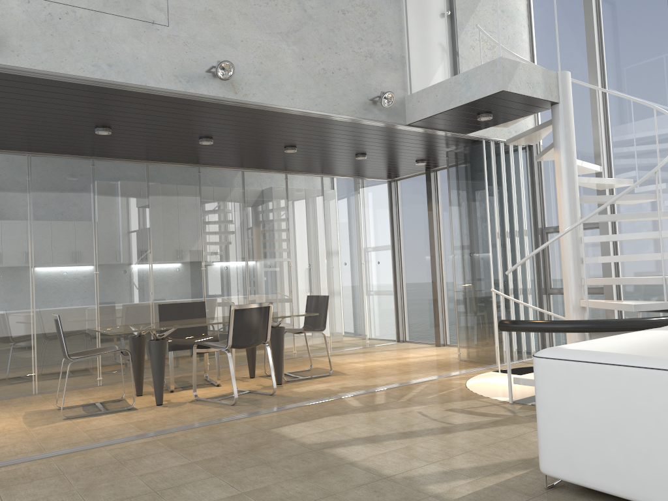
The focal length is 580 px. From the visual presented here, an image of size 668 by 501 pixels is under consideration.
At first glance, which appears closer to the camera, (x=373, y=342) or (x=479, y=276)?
(x=479, y=276)

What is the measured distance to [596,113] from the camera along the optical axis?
6656mm

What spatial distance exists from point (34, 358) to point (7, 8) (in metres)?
3.91

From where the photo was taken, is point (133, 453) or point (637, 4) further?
point (637, 4)

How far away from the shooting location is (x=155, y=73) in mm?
4571

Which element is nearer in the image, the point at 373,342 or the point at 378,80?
the point at 378,80

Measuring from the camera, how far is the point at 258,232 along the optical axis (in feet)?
26.7

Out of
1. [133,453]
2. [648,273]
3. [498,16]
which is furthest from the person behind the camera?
[648,273]

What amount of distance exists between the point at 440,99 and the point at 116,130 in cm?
322

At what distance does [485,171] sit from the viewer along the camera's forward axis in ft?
22.5

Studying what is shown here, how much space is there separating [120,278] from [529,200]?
16.9ft

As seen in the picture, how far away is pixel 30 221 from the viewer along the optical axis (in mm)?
6489

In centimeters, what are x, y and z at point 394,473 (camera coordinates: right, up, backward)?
(34, -127, -330)

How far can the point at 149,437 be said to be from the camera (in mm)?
4357

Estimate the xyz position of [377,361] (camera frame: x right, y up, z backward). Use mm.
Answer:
(571, -1456, -7618)

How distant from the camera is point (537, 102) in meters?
5.51

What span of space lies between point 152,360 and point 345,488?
2968 millimetres

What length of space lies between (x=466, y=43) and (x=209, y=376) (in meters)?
5.00

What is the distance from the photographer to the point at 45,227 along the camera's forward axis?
657 centimetres

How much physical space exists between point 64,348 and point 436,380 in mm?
3628

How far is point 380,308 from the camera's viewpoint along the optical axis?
30.5ft

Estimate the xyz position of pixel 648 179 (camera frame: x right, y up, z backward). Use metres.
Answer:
(3.42, 0.77, -6.31)

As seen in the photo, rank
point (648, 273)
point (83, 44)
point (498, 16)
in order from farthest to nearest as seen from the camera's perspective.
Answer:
1. point (648, 273)
2. point (498, 16)
3. point (83, 44)
